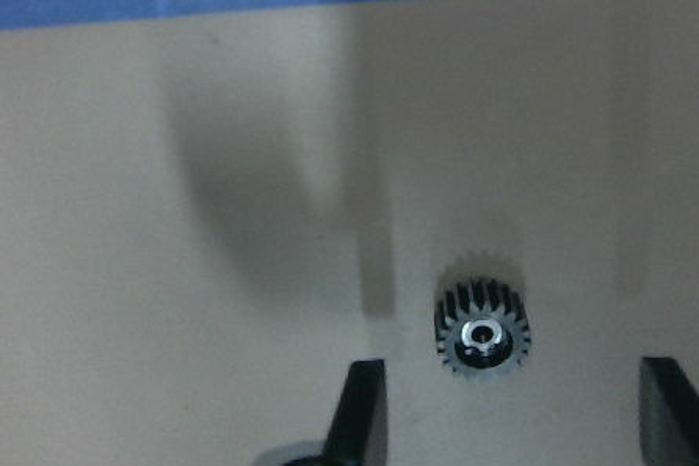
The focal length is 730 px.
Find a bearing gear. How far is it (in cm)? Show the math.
Position in the image: (480, 322)
Edges: (483, 278), (483, 378)
Size in the image = 378 - 278 = 100 px
True size ~ 2.2 cm
Distance from the camera = focal length * true size / size in the image = 730 * 2.2 / 100 = 16.1 cm
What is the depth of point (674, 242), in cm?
16.9
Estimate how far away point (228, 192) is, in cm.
15.8
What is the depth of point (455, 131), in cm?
15.6
